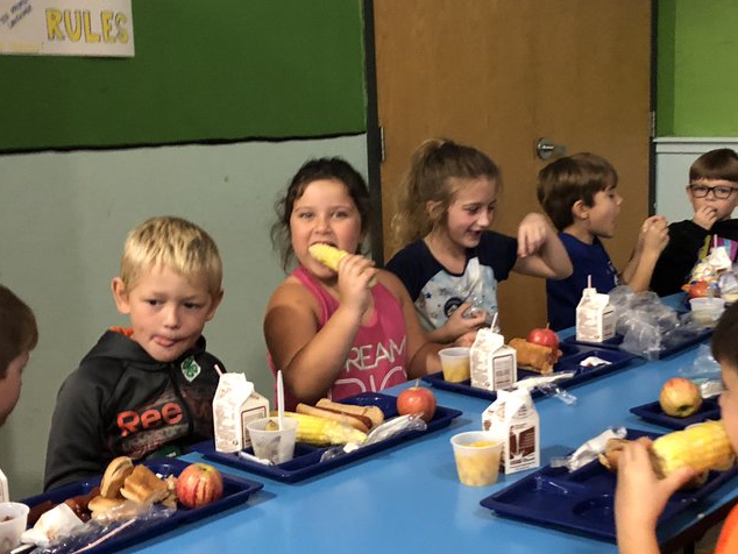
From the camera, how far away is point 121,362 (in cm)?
218

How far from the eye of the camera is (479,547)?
4.99ft

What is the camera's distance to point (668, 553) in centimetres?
154

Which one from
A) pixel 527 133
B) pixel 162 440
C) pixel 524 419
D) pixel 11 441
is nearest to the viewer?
pixel 524 419

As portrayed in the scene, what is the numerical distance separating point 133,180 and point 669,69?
11.2 feet

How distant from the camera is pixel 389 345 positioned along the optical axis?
2785 millimetres

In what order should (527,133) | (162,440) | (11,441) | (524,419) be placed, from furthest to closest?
(527,133) > (11,441) > (162,440) > (524,419)

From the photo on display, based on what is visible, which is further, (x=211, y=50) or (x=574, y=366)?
(x=211, y=50)

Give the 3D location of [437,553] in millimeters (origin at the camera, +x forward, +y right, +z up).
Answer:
(1504, 97, -394)

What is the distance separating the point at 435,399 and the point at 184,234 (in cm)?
63

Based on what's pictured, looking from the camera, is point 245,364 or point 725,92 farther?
point 725,92

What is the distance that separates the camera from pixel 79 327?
3.56 metres

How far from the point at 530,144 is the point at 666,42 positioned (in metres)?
1.34

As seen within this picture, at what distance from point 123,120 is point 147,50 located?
0.25 m

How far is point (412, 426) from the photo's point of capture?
2.06 metres

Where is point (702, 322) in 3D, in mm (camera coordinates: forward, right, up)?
(2936, 935, -128)

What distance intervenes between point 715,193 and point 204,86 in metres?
1.88

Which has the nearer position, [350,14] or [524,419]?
[524,419]

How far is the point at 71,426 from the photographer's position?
2088mm

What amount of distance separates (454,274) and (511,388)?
83 cm

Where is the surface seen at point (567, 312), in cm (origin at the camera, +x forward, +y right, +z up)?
(351, 66, -12)

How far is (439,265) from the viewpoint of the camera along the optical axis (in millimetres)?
3135

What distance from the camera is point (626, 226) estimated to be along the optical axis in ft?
18.6
